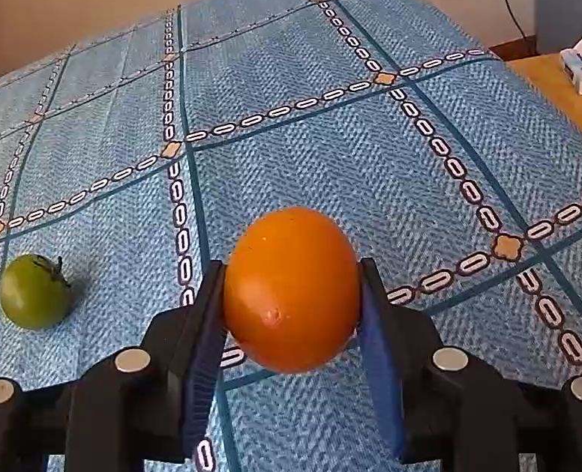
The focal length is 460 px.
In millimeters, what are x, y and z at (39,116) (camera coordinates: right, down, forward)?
(-210, -92, 334)

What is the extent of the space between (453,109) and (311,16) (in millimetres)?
150

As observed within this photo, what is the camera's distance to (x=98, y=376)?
0.076 meters

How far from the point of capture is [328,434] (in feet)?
0.450

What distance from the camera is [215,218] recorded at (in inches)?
8.23

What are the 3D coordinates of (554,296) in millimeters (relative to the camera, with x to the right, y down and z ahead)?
(94, 25, 147)

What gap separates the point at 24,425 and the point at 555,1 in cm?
160.9

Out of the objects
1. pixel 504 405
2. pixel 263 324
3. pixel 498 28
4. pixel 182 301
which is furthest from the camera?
pixel 498 28

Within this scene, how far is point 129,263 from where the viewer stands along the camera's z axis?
207mm

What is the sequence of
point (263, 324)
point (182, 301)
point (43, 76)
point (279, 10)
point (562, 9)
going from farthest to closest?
1. point (562, 9)
2. point (43, 76)
3. point (279, 10)
4. point (182, 301)
5. point (263, 324)

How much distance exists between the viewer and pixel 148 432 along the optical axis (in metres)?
0.071

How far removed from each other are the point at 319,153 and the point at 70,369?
153 mm

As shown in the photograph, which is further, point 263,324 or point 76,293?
point 76,293

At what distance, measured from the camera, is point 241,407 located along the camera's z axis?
15.0 cm

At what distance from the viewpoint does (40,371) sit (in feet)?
0.587

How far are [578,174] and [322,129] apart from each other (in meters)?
0.129

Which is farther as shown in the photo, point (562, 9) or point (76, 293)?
point (562, 9)

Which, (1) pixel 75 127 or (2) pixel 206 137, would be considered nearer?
(2) pixel 206 137

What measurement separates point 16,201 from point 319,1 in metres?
0.266

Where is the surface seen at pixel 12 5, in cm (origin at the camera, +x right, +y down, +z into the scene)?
(-75.5, -58.1, 95.8)

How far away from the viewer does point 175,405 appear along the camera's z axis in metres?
0.077

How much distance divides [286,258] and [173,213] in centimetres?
12.5

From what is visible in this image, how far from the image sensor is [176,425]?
0.073 metres
